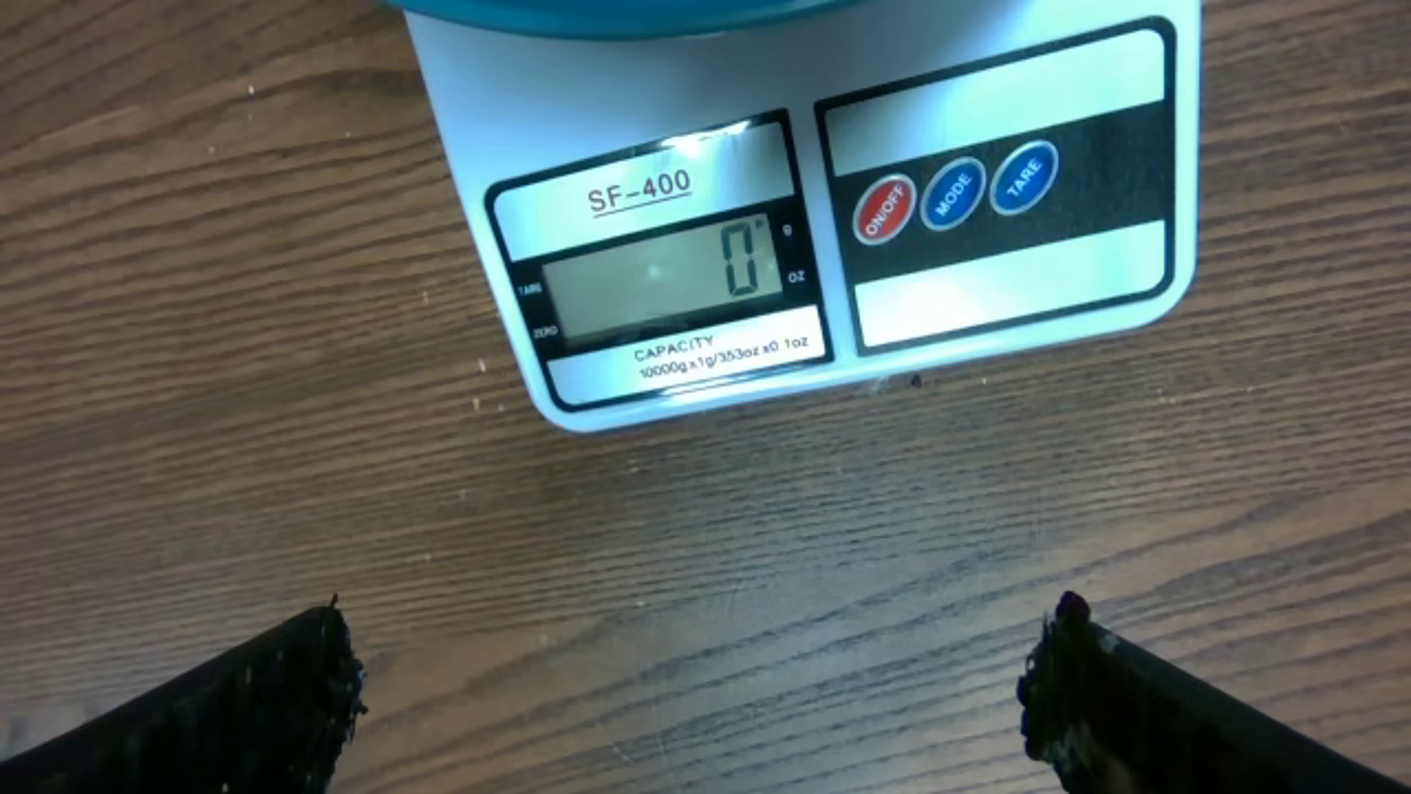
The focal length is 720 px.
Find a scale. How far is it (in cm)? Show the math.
Pixel: (860, 190)
Endpoints: (469, 223), (1197, 202)
Span in the image = sqrt((1197 - 469)**2 + (223 - 202)**2) = 728 px
Physical span ~ 15.5 cm
Distance = focal length * physical span / span in the image = 720 * 15.5 / 728 = 15.3 cm
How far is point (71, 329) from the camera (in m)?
0.200
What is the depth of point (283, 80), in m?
0.176
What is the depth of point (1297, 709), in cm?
19.4
